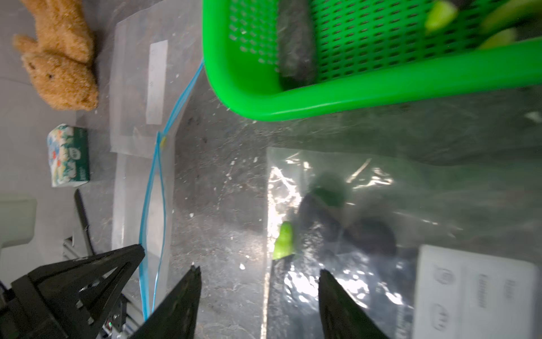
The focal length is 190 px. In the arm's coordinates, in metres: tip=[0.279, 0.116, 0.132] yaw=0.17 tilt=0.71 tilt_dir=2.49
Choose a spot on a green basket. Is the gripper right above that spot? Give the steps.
Green basket: at (364, 81)
Spot straight below the gripper: (312, 233)
Offset right in the picture ≈ 0.045 m
Offset up in the picture ≈ 0.092 m
Picture right, in the arm's axes = (cos(yaw), sin(yaw)) = (cos(0.17), sin(0.17)) = (0.986, 0.169)
Picture up, in the arm's axes = (-sin(yaw), cos(yaw)) = (-0.169, 0.986)
Move = offset right · picture right + offset up · picture up = 0.045 · (0.986, 0.169) + 0.092 · (-0.169, 0.986) = (0.029, 0.098) m
New position = tip + move = (0.279, 0.116) + (0.029, 0.098) = (0.308, 0.214) m
Distance to move = √(0.029² + 0.098²) = 0.102 m
Lined up (within 0.02 m)? 0.102 ≥ 0.02, so no
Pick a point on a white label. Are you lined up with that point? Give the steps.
White label: at (159, 47)
Spot straight below the gripper: (312, 233)
Offset right in the picture ≈ -0.285 m
Offset up in the picture ≈ 0.265 m
Picture right, in the arm's axes = (cos(yaw), sin(yaw)) = (cos(0.17), sin(0.17)) = (0.986, 0.169)
Picture up, in the arm's axes = (-sin(yaw), cos(yaw)) = (-0.169, 0.986)
Move = offset right · picture right + offset up · picture up = -0.285 · (0.986, 0.169) + 0.265 · (-0.169, 0.986) = (-0.326, 0.213) m
New position = tip + move = (0.279, 0.116) + (-0.326, 0.213) = (-0.047, 0.329) m
Distance to move = √((-0.326)² + 0.213²) = 0.389 m
Lined up (within 0.02 m)? 0.389 ≥ 0.02, so no
